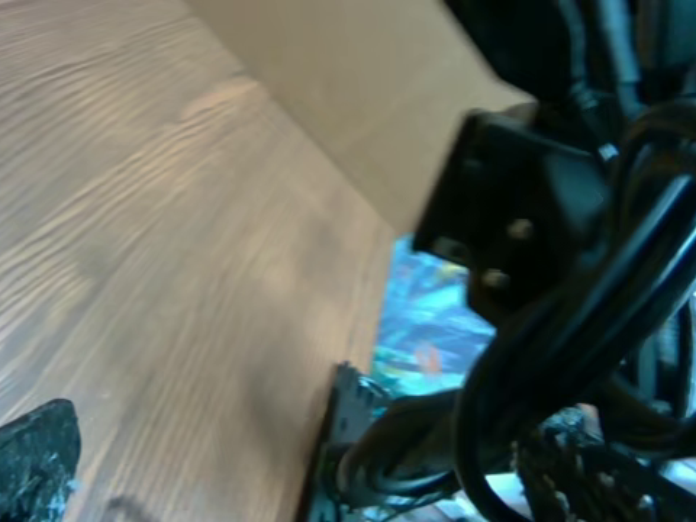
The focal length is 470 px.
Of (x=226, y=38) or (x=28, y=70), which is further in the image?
(x=226, y=38)

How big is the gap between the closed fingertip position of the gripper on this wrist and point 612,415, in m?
0.082

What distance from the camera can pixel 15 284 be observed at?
36.0cm

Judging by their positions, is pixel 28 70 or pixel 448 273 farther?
pixel 448 273

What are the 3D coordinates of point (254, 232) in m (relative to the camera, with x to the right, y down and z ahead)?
(-0.126, -0.038, 0.622)

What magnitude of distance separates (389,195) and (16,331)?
2.231 feet

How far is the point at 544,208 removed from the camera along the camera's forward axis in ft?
0.550

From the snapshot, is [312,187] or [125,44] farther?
[312,187]

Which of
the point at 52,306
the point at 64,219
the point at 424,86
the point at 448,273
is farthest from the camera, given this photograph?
the point at 448,273

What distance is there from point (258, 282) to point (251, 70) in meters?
0.430

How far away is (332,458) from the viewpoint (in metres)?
0.503

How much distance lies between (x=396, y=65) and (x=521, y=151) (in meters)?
0.652

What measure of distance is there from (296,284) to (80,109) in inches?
13.12

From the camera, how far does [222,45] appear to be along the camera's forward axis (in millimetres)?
786

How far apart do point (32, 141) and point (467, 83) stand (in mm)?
617

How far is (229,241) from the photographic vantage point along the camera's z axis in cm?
57.6

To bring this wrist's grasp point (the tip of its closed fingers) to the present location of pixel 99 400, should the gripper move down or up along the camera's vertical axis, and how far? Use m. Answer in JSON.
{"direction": "down", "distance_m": 0.082}

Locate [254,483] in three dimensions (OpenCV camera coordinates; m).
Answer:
(-0.091, 0.215, 0.448)

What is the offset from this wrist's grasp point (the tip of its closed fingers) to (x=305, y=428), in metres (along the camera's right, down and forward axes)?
(-0.039, 0.155, 0.435)

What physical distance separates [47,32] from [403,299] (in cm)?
81.9

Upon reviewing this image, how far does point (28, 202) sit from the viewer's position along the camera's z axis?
0.399 meters

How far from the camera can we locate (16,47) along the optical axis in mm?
465

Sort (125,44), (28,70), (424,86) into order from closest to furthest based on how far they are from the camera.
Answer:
1. (28,70)
2. (125,44)
3. (424,86)

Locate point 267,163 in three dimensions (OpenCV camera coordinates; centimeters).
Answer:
(-12.5, -15.1, 72.0)

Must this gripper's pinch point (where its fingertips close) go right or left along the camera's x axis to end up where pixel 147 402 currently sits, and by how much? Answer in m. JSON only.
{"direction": "left", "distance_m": 0.168}

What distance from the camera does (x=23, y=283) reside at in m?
0.366

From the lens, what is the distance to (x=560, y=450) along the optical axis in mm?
84
